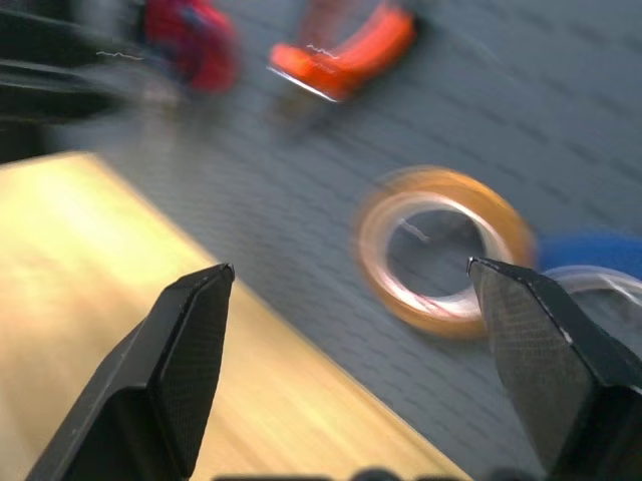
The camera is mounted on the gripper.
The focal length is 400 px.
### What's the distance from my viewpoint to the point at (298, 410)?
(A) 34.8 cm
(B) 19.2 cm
(A)

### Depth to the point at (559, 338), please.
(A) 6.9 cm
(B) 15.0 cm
(A)

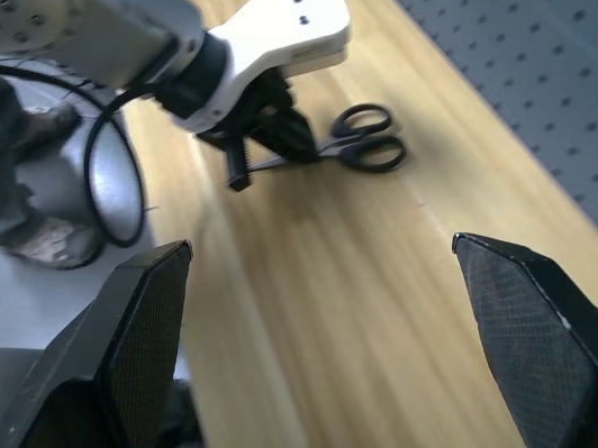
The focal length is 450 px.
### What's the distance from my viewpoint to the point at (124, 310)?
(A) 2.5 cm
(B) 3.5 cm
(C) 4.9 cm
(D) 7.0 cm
(D)

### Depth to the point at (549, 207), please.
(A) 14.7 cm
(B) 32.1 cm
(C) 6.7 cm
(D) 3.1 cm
(B)

